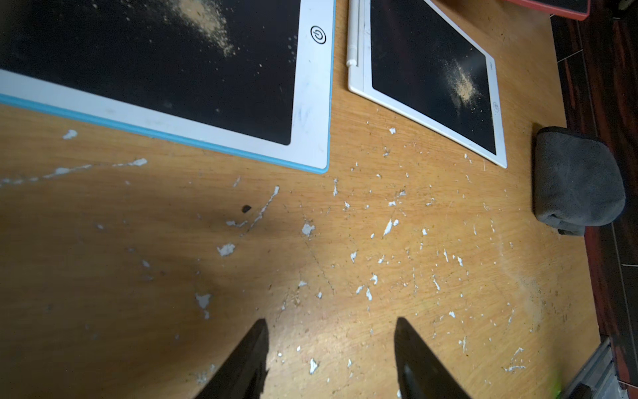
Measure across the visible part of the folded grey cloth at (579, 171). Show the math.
Actual span ≈ 15.2 cm
Edge pixels: (579, 133), (579, 235)
Span in the image = 235 - 133 = 102 px
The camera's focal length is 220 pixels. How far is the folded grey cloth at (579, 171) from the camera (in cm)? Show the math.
Depth = focal length · actual span / span in the image = 220 · 15.2 / 102 = 32.8 cm
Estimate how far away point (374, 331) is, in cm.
16.5
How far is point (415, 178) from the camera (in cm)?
20.8
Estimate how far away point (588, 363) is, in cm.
39.2
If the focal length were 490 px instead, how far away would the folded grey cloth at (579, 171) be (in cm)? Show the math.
Depth = focal length · actual span / span in the image = 490 · 15.2 / 102 = 73.0 cm
